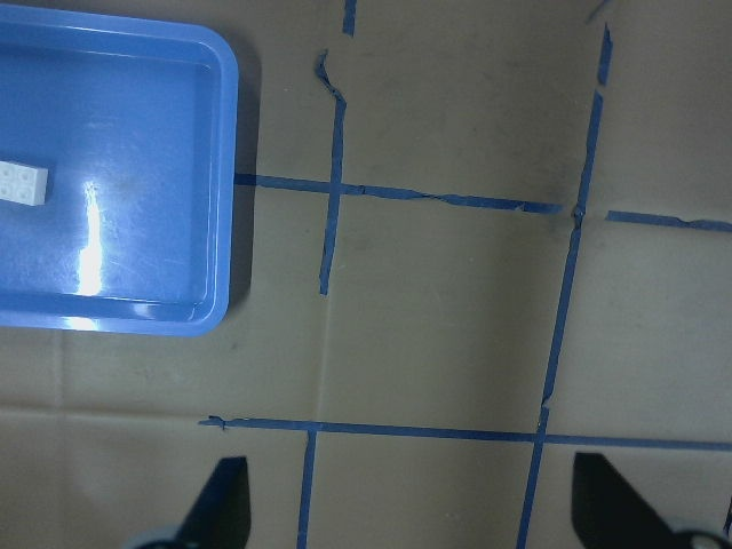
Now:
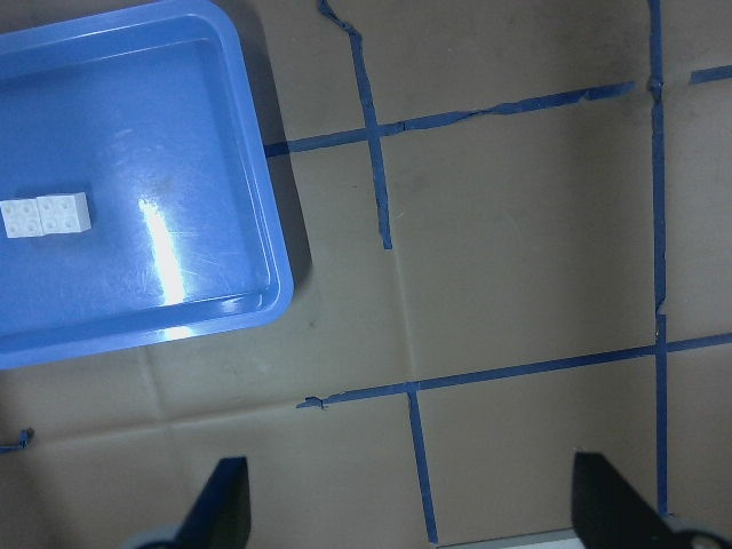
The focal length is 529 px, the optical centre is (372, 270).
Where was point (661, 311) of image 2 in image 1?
[546, 405]
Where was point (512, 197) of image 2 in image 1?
[443, 275]
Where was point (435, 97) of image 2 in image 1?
[396, 173]
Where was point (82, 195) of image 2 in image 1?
[46, 171]
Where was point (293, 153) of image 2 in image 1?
[259, 187]
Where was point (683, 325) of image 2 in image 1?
[562, 421]
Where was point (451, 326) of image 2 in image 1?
[362, 377]
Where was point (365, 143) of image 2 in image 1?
[326, 196]
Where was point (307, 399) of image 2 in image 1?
[210, 418]
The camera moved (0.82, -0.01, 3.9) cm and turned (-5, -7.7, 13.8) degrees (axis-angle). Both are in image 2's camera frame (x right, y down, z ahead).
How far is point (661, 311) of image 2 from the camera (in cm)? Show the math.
Same point in image 1: (546, 405)
Lens distortion: small
Without the rotation = (546, 405) rotated by (5, 7.7, -13.8) degrees = (648, 308)
Disparity in x = 648 - 661 = -13 px
Pixels from centre = 648 - 372 = 276 px
Depth = (focal length * move right - pixels from centre * move ahead) / disparity = (529 * 0.82 - 276 * 3.9) / (-13) = (433.78 - 1076.4) / (-13) = -642.62 / (-13) = 49.4 cm
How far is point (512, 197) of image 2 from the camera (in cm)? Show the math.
Same point in image 1: (443, 275)
Lens distortion: small
Without the rotation = (443, 275) rotated by (5, 7.7, -13.8) degrees = (510, 202)
Disparity in y = 202 - 197 = 5 px, too small to triangulate
Estimated depth: about 46.2 cm
